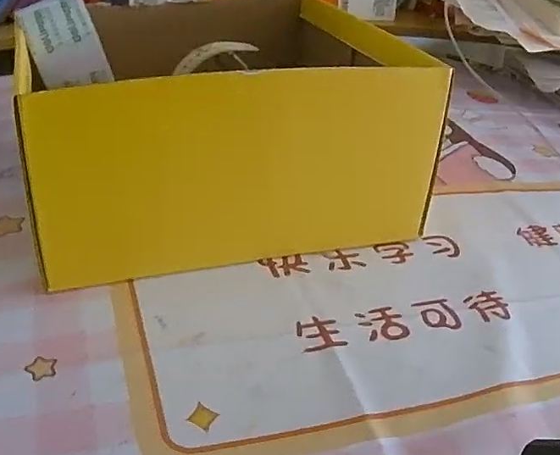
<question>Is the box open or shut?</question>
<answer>Open at the top</answer>
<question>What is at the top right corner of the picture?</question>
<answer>It is a messy pile of papers.</answer>
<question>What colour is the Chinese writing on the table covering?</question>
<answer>Reddish brown</answer>
<question>Estimate the camera's range to point (55, 402).</question>
<answer>I'd say 26.4 cm.</answer>
<question>Along the viewing direction, how far away is the light curved strap at pixel (214, 58)?</question>
<answer>47.1 cm.</answer>
